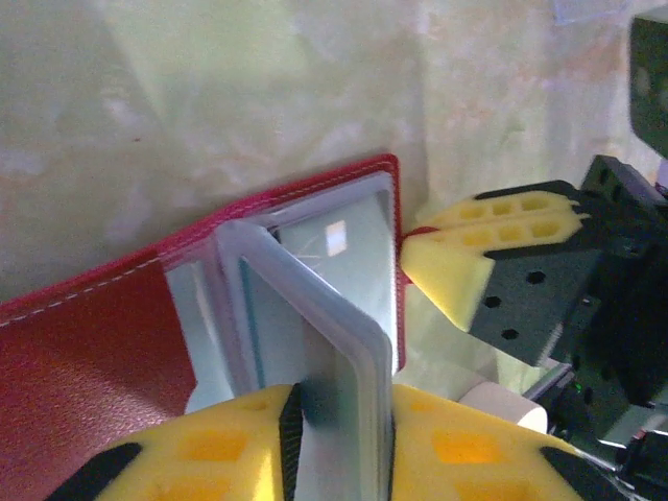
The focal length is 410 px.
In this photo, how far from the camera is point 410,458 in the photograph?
0.209ft

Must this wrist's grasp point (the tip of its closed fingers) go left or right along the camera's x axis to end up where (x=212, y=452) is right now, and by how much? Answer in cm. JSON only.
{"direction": "left", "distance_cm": 2.1}

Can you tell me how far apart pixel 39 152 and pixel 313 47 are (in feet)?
0.263

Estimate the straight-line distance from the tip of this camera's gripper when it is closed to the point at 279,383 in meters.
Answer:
0.018

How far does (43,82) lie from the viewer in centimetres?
8.3

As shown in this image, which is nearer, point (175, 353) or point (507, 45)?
point (175, 353)

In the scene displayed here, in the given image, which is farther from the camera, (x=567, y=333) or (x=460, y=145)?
(x=460, y=145)

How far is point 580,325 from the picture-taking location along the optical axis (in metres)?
0.152

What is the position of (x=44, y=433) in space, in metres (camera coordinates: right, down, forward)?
(-0.068, 0.043, 0.095)

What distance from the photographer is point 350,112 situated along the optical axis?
5.58 inches

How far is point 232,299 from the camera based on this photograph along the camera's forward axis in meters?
0.116

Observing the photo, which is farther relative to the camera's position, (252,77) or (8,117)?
(252,77)

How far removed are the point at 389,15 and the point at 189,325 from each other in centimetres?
12.3

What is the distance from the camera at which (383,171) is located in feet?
0.519

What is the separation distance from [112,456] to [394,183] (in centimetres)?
13.1

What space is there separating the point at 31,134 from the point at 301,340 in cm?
7.1

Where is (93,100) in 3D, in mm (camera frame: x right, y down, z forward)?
(-53, -33, 90)

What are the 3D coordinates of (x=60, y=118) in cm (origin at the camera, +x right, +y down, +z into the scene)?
(-5.9, -2.8, 8.7)

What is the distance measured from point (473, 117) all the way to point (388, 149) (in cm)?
6.2

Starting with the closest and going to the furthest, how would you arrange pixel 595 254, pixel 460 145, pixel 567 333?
pixel 595 254
pixel 567 333
pixel 460 145

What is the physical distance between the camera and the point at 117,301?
0.099 metres

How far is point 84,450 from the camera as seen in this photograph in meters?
0.102

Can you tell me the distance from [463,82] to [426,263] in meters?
0.086

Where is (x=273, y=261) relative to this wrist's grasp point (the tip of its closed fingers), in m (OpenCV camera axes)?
(-0.015, -0.027, 0.000)

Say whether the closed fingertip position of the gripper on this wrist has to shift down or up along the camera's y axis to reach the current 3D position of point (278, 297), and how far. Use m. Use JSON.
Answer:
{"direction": "up", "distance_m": 0.019}

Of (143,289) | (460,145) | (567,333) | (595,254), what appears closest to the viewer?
(143,289)

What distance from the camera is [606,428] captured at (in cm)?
14.1
